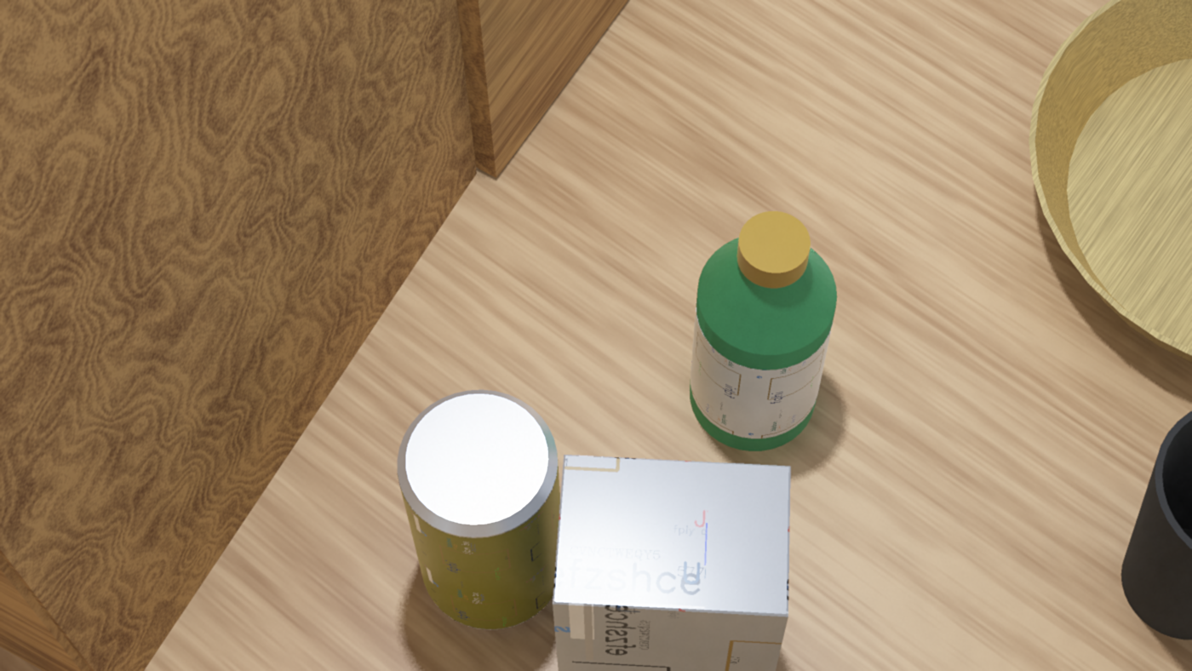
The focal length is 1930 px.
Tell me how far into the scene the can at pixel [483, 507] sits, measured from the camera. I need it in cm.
approx. 77.9 cm
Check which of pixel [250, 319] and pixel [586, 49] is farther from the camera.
pixel [586, 49]
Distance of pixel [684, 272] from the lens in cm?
approx. 96.9 cm
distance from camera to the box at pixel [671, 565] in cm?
approx. 72.1 cm
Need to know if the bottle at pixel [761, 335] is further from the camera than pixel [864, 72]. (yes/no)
no
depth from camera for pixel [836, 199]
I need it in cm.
approx. 98.8 cm
